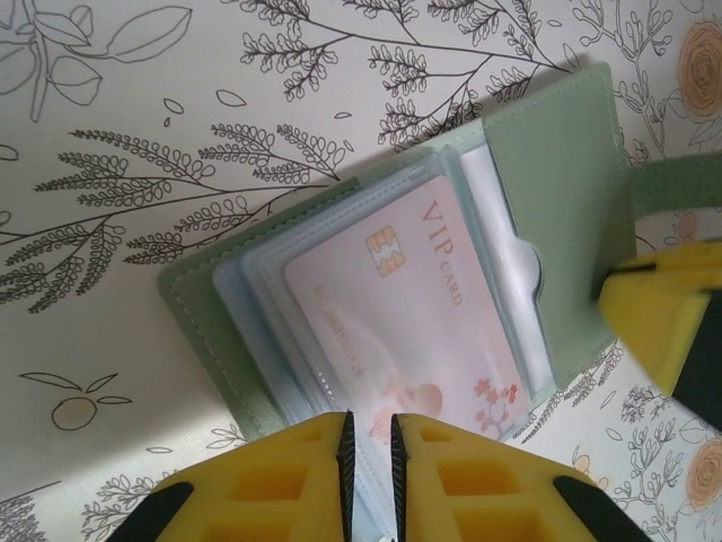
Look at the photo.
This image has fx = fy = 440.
Input: Quick one: depth of the surface at (x=258, y=261)?
Output: approximately 107 mm
Input: Can you tell how far the surface at (x=509, y=44) is from the camera?
Output: approximately 140 mm
Input: How do the surface at (x=9, y=343) and the surface at (x=310, y=457) compare, which is closer to the camera?
Output: the surface at (x=310, y=457)
Input: How far does the surface at (x=220, y=466) sit from the surface at (x=258, y=261)?
Output: approximately 51 mm
